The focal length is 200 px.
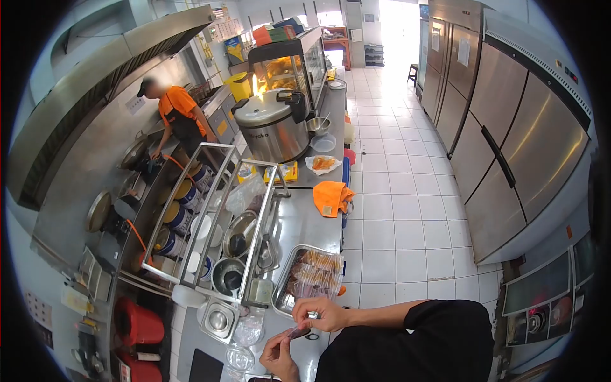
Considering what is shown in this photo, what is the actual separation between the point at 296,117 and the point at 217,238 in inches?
29.62

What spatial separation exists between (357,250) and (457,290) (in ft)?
3.488

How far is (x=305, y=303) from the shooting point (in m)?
0.368

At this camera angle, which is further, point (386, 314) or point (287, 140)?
point (287, 140)

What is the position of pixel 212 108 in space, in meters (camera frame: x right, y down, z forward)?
(-1.261, -1.196, 2.265)

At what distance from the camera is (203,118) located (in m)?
1.543

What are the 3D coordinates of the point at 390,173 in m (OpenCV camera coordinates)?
(0.960, -0.251, 2.039)

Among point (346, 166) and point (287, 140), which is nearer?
point (287, 140)

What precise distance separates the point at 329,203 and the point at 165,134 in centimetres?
174.8

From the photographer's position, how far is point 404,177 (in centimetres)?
201.4

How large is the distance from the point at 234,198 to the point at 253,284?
42.2 centimetres

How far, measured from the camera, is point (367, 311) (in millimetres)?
374

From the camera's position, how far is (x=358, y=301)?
1372 mm

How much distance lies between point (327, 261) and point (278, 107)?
2.778ft

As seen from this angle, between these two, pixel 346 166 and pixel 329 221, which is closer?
pixel 329 221

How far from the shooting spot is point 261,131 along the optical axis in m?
1.003

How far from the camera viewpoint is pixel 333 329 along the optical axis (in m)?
0.340

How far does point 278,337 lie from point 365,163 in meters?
2.123

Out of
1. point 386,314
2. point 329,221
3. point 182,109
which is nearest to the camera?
point 386,314

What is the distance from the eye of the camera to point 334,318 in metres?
0.348

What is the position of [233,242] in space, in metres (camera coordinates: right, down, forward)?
(-0.324, 0.211, 0.826)

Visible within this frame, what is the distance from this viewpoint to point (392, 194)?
6.246 feet

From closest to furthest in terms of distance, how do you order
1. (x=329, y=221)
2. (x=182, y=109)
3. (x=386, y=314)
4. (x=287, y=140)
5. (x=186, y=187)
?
(x=386, y=314), (x=329, y=221), (x=287, y=140), (x=182, y=109), (x=186, y=187)
